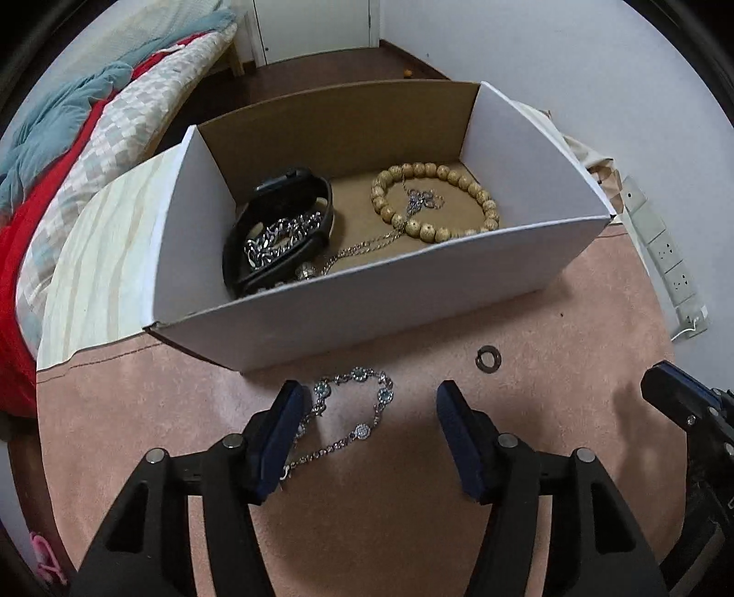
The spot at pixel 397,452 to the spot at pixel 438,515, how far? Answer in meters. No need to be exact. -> About 0.04m apart.
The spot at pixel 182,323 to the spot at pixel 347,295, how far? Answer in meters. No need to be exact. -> About 0.05m apart.
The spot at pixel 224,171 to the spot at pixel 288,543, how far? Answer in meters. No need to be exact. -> About 0.20m apart.
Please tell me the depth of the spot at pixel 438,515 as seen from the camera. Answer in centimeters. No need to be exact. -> Depth: 10cm.
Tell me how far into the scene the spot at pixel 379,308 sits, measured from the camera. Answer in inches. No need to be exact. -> Close to 4in.
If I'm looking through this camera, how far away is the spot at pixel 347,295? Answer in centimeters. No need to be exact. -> The depth is 8cm.
